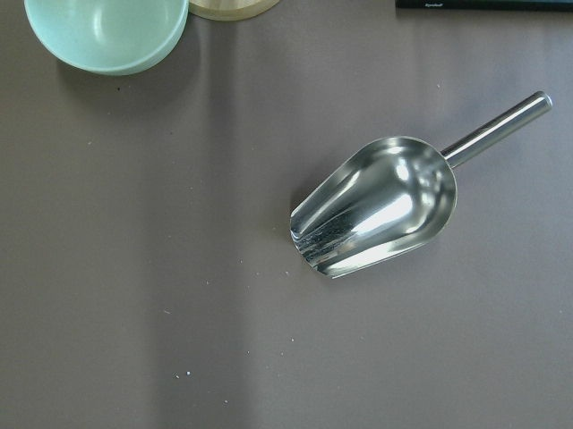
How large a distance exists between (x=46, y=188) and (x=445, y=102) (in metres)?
0.383

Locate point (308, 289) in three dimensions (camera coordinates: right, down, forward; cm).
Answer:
(1.9, 7.1, 38.6)

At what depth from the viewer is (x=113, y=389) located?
15.27 inches

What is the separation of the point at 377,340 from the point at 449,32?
0.967ft

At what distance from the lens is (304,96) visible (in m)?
0.387

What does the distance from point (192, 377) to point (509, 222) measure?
0.329 metres

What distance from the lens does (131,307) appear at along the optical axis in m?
0.388

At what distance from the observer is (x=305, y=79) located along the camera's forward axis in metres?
0.387

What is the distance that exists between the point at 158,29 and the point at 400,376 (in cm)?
39.4

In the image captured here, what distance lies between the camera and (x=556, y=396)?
1.253 ft

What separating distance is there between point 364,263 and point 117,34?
1.019 feet

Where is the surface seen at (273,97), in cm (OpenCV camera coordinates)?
(-1.3, -10.8, 38.8)

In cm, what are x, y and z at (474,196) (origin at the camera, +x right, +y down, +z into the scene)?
(17.4, -1.6, 38.4)

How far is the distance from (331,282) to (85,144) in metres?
0.266

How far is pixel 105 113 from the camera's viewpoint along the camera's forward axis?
0.390 m

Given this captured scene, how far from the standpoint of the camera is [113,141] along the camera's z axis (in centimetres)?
39.0

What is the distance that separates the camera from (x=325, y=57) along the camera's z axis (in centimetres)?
38.7

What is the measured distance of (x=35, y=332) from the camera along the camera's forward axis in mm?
389
